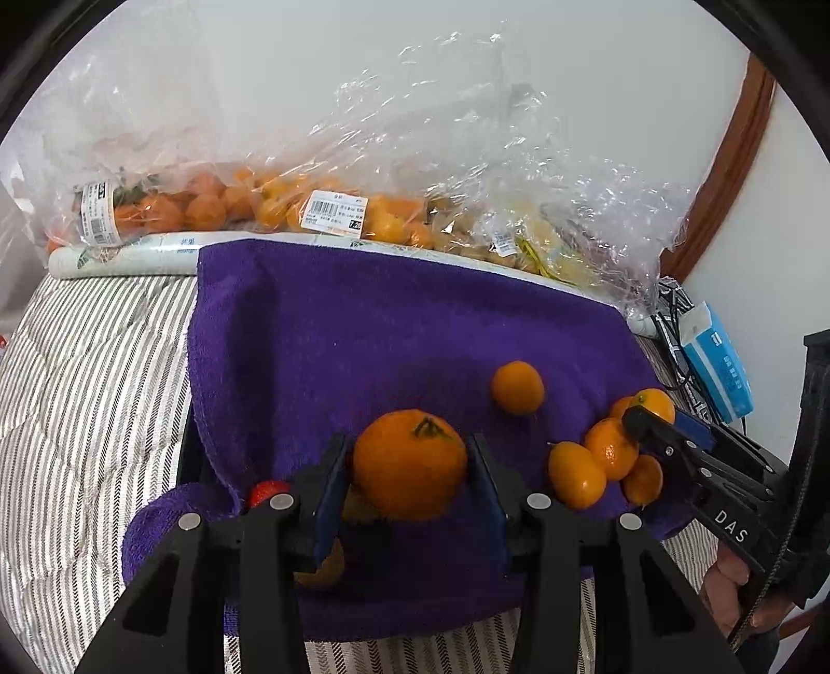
### What's the length of the vector from the orange at 410,457 to the purple towel at 306,342 in centimetres? Leave out the unit.
11.5

### Measure the width of the orange at 410,457 from the image. Use centimetres. Leave out the unit.
3.8

